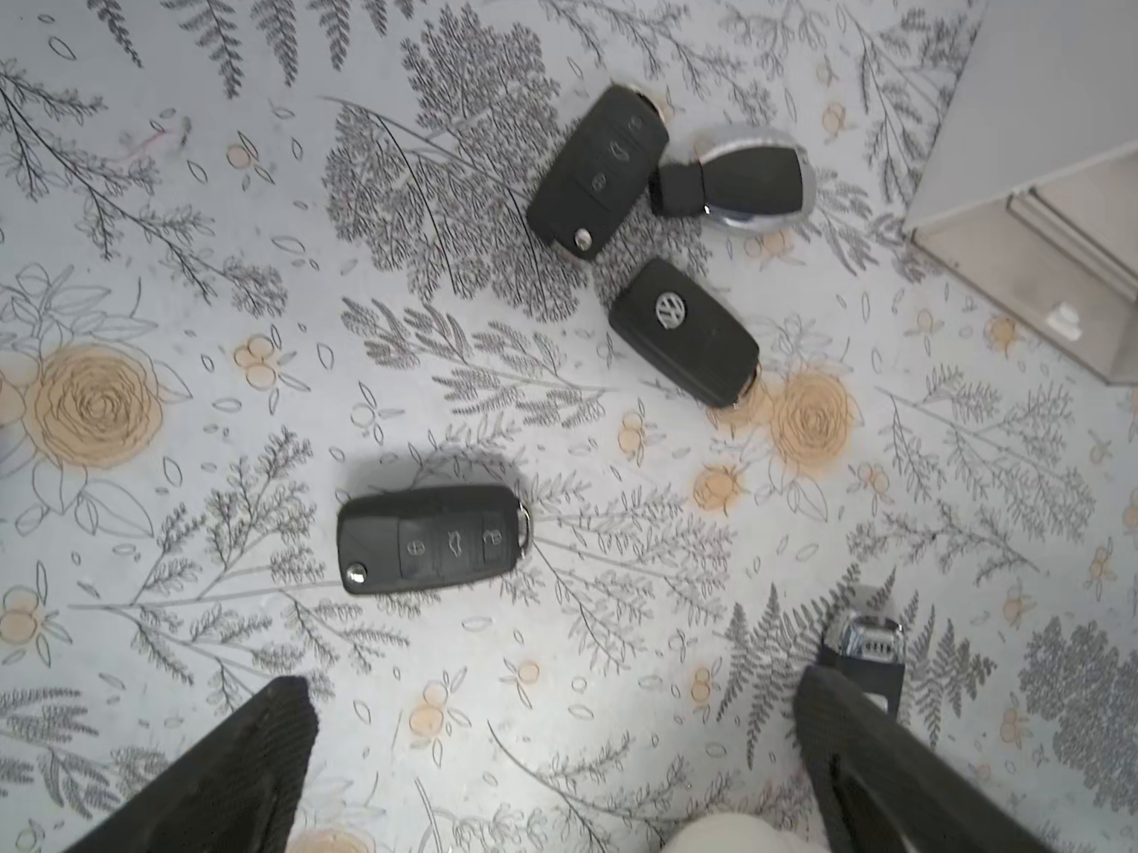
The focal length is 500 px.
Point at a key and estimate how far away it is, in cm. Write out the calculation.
Position in the image: (434, 539)
Edges: (428, 487), (438, 588)
Span in pixels = √((438 - 428)² + (588 - 487)²) = 101 px
True span ≈ 3.4 cm
Depth = focal length × true span / span in pixels = 500 × 3.4 / 101 = 16.8 cm
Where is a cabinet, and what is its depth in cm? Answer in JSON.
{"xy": [1098, 192], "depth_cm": 18.0}
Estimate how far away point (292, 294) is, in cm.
18.1
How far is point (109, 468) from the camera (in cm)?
17.0
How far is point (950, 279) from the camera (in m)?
0.25
